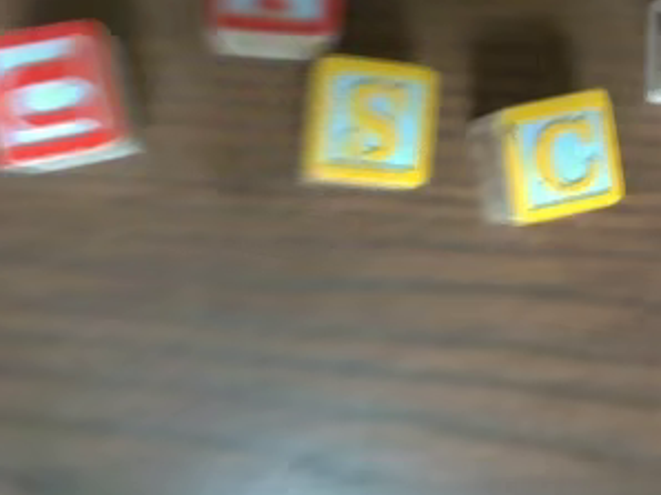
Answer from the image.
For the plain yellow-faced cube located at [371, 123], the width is 1.2 inches.
